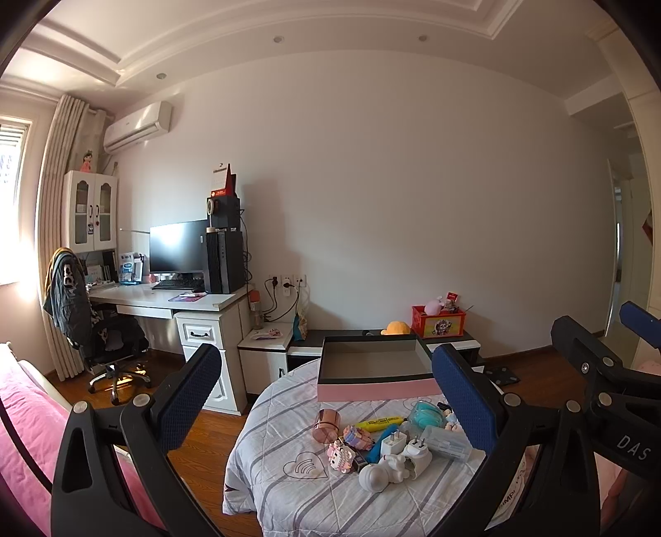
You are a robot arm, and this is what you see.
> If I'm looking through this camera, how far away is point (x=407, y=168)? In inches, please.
62.3
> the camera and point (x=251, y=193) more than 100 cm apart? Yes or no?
Yes.
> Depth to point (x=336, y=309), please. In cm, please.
171.6
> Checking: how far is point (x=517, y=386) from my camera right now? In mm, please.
1315
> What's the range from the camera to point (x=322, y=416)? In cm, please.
39.6
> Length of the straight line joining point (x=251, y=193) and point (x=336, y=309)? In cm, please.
99.6
